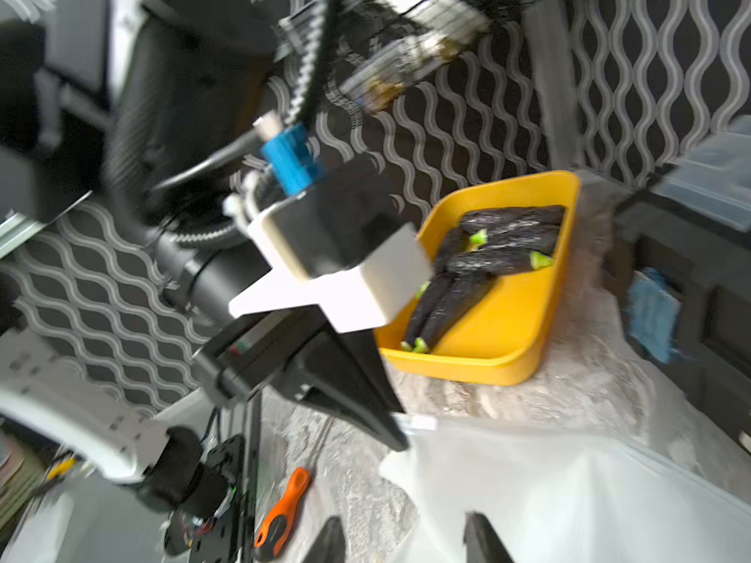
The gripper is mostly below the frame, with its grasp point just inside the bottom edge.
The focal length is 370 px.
What is the separation between the fingertips and the yellow tray located at (519, 351)? Measure in cm. No need to be exact. Leave out the unit.
Answer:
34
Determine whether the white zipper slider located at (419, 425) is within 5.5 cm of the end-effector fingertips. Yes or no?
Answer:
No
